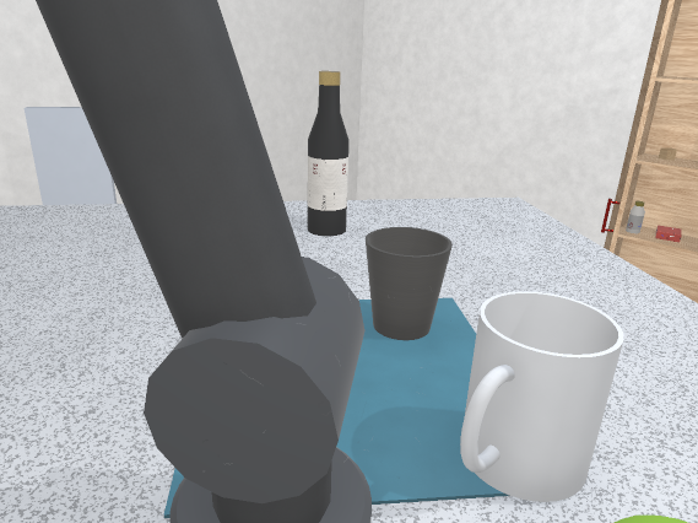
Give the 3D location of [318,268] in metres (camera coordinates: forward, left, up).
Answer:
(0.286, 0.016, -0.004)

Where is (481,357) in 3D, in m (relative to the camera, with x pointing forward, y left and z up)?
(0.343, -0.085, -0.062)

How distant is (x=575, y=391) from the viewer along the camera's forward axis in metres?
0.31

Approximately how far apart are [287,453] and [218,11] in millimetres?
181

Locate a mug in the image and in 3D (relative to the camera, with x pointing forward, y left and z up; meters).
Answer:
(537, 393), at (0.316, -0.111, -0.078)

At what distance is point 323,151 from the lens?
0.76 meters

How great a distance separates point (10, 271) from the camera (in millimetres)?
649

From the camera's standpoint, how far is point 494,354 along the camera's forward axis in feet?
1.08

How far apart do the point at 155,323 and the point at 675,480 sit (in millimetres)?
465

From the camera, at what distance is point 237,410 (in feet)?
0.73

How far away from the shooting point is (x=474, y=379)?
0.36 m

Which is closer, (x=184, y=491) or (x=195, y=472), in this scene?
(x=195, y=472)

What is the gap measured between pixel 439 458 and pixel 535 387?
100 mm

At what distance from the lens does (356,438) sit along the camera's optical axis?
0.39 metres

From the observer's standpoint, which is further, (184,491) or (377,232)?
(377,232)

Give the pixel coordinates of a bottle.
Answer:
(328, 162)

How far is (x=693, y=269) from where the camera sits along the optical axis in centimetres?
202.1

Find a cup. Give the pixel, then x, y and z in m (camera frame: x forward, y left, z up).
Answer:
(405,279), at (0.491, -0.052, -0.016)

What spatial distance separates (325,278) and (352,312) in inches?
0.90
